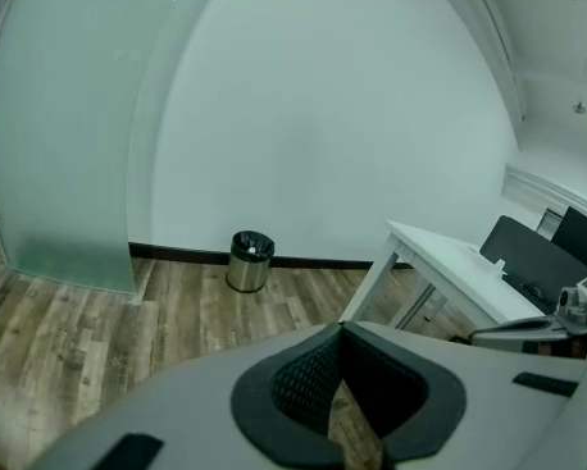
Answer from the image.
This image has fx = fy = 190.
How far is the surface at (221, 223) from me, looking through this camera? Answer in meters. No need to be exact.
about 1.16 meters
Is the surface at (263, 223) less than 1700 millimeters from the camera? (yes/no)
yes
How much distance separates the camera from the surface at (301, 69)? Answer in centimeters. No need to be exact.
about 82 centimeters
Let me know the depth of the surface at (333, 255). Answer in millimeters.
about 1580 millimeters
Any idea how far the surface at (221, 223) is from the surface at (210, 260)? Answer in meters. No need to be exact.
about 0.27 meters
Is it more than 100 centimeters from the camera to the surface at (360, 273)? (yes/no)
yes
